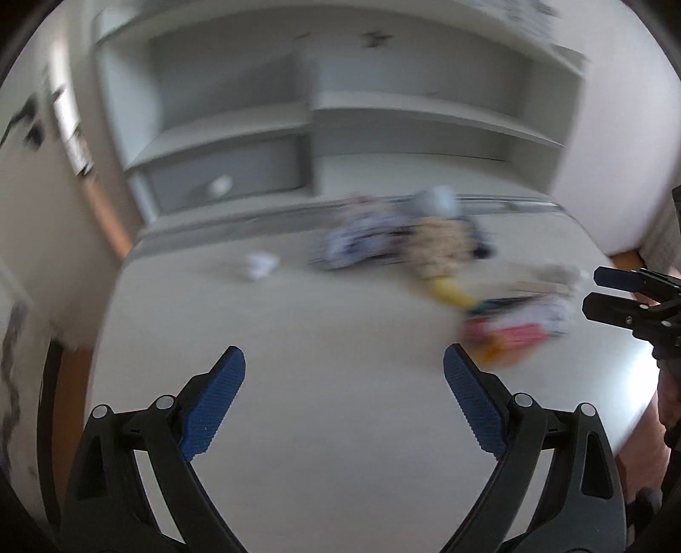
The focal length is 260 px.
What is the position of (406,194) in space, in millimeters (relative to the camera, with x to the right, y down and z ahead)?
(95, -121, 363)

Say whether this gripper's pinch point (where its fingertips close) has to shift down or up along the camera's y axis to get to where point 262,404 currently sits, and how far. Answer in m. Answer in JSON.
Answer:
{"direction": "down", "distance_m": 0.063}

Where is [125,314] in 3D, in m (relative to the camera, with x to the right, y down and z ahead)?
(-0.242, 0.043, 0.217)

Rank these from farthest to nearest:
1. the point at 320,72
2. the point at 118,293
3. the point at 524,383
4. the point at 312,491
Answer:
1. the point at 320,72
2. the point at 118,293
3. the point at 524,383
4. the point at 312,491

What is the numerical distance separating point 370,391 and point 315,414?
0.046 m

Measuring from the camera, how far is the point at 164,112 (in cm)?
29.7

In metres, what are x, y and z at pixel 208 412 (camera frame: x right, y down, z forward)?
(-0.045, 0.046, 0.071)

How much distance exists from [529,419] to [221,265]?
0.946 ft

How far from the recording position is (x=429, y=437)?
161 millimetres

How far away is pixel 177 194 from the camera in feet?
0.997

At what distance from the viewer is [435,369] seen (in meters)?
0.198

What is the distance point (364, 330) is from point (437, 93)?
1.453 feet

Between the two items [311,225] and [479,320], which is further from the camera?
[311,225]

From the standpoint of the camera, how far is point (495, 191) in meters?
0.397

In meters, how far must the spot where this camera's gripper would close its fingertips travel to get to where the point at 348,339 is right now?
0.087

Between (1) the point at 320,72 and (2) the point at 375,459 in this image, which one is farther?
(1) the point at 320,72

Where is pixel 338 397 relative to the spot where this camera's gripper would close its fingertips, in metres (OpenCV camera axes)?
(-0.003, 0.057, 0.053)

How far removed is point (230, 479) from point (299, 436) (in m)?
0.065

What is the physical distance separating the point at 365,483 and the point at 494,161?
2.106 feet

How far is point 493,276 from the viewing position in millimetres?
265

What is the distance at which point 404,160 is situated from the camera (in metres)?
0.443

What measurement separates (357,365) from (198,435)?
15.2cm

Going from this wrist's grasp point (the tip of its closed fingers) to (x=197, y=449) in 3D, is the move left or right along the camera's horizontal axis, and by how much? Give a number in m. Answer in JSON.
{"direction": "left", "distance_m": 0.044}

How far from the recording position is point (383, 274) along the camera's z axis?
262mm

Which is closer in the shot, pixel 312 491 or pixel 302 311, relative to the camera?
pixel 312 491

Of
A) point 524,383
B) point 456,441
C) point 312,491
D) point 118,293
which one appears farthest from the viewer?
point 118,293

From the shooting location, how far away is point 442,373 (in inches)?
7.71
